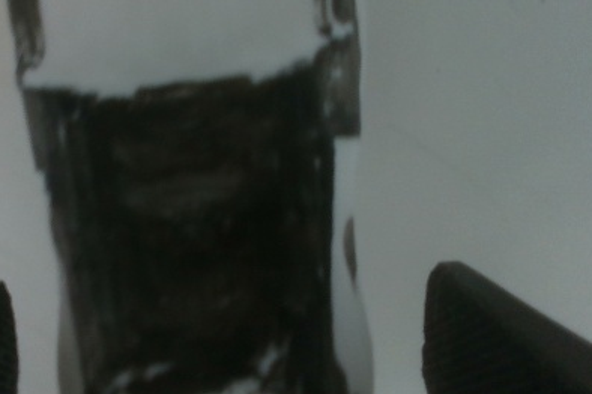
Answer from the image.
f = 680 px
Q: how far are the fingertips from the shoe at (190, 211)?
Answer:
4.4 centimeters
